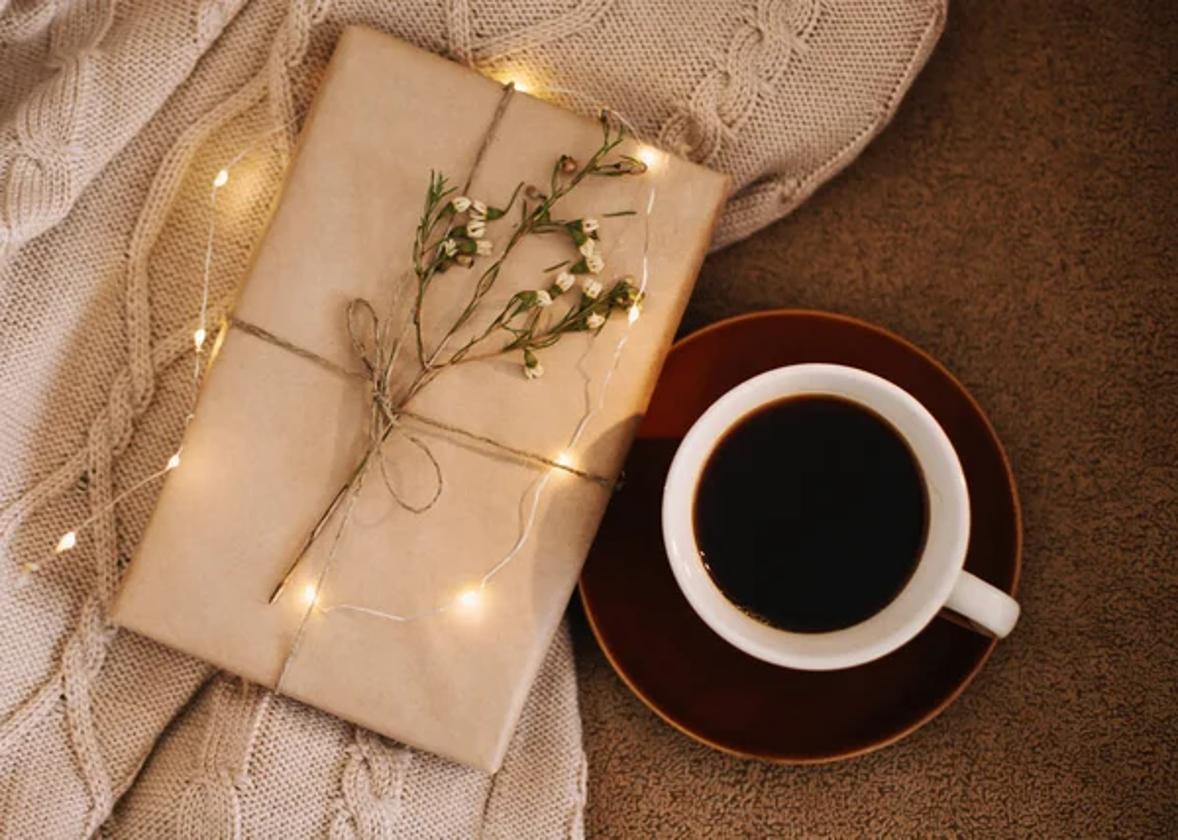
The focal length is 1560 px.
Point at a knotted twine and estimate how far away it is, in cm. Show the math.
Pixel: (385, 419)
Edge pixels: (279, 689), (509, 83)
Size in the image = √((509 - 279)² + (689 - 83)²) = 648 px
Real size ≈ 21.8 cm
Depth = focal length · real size / size in the image = 1560 · 21.8 / 648 = 52.5 cm
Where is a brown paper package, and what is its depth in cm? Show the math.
Pixel: (321, 417)
Edge pixels: (315, 705), (515, 99)
Size in the image = √((515 - 315)² + (705 - 99)²) = 638 px
Real size ≈ 21.6 cm
Depth = focal length · real size / size in the image = 1560 · 21.6 / 638 = 52.8 cm
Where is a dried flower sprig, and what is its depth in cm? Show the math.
Pixel: (529, 224)
Edge pixels: (411, 389), (635, 157)
Size in the image = √((635 - 411)² + (389 - 157)²) = 322 px
Real size ≈ 10.8 cm
Depth = focal length · real size / size in the image = 1560 · 10.8 / 322 = 52.3 cm
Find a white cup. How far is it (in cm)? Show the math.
Pixel: (933, 558)
Edge pixels: (682, 448), (1016, 621)
Size in the image = √((1016 - 682)² + (621 - 448)²) = 376 px
Real size ≈ 12.1 cm
Depth = focal length · real size / size in the image = 1560 · 12.1 / 376 = 50.2 cm
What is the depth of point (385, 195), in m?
0.53
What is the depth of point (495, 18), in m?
0.56
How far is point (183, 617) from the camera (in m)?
0.53
